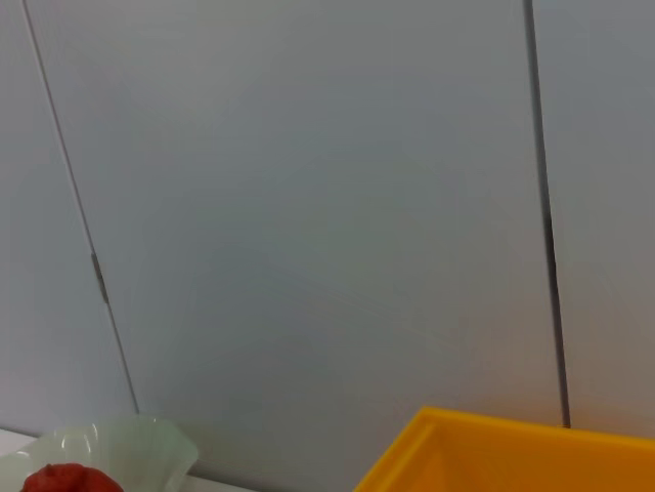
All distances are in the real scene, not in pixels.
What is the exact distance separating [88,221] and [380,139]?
11.80 inches

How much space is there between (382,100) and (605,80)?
129mm

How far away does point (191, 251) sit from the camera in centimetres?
50.7

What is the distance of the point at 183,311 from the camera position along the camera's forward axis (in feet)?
1.751

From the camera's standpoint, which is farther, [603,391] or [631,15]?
[603,391]

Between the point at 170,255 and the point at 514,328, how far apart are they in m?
0.285

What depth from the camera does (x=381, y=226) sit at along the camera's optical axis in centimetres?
42.0

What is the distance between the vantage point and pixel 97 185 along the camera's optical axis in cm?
53.9

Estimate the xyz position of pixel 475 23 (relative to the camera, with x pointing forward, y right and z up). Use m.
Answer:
(0.352, 0.080, 0.126)

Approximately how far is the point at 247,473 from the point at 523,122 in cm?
38.7

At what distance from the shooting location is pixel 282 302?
1.569 feet

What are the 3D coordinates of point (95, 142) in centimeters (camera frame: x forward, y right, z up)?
(52.5, -20.0, 8.8)

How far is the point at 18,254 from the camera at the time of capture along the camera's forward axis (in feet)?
2.061

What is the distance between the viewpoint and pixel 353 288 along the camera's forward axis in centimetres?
44.5

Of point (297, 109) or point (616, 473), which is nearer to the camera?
point (616, 473)

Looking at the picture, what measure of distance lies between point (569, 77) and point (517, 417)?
0.219 meters

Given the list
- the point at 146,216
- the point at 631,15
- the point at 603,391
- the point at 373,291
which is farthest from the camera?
the point at 146,216

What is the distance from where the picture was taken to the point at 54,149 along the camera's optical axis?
553mm

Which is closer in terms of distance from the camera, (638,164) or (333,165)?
(638,164)

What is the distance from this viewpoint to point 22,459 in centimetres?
56.7

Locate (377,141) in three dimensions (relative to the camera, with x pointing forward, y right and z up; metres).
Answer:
(0.402, 0.028, 0.068)

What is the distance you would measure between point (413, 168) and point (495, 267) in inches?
3.18

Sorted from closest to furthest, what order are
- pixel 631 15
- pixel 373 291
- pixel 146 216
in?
pixel 631 15 < pixel 373 291 < pixel 146 216
